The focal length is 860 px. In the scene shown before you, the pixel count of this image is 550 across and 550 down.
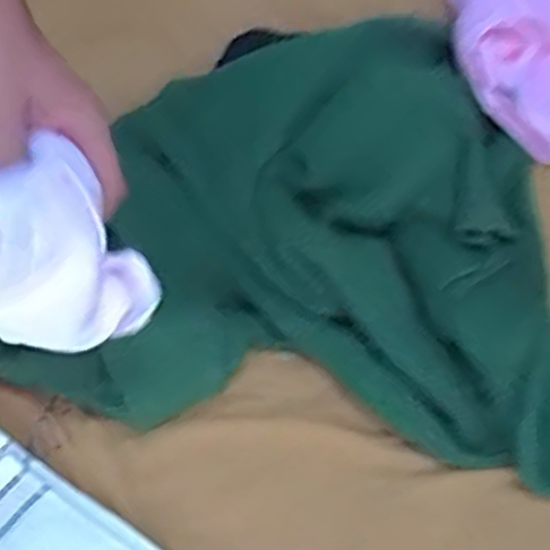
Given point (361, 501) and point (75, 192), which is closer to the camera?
point (75, 192)

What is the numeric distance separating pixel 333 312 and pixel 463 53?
10.17 inches

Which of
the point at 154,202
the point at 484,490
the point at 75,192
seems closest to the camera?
the point at 75,192

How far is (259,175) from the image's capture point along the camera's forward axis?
709 millimetres

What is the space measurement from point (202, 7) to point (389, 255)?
38.4cm

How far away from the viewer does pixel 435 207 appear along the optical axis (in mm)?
699

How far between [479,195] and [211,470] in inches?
12.07

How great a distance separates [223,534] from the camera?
0.644 m

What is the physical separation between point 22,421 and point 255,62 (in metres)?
0.364

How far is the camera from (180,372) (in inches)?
25.47

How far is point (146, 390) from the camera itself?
2.151 ft

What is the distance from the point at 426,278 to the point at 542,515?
198 mm

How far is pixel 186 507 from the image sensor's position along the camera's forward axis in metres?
0.648

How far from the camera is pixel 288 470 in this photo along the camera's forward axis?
2.171ft

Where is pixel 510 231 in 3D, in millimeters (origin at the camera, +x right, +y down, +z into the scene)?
(190, -35, 707)

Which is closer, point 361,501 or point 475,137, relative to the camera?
point 361,501

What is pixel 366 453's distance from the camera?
0.664 metres

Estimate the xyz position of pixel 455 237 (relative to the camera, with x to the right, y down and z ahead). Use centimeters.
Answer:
(14.4, -3.0, 69.9)

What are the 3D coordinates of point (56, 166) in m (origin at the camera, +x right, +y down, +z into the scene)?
(-0.118, -0.058, 0.463)

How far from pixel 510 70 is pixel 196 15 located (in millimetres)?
335

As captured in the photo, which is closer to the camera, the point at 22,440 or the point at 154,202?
the point at 22,440

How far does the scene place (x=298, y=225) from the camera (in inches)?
27.07

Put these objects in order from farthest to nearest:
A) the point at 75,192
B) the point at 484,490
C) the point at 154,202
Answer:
the point at 154,202, the point at 484,490, the point at 75,192
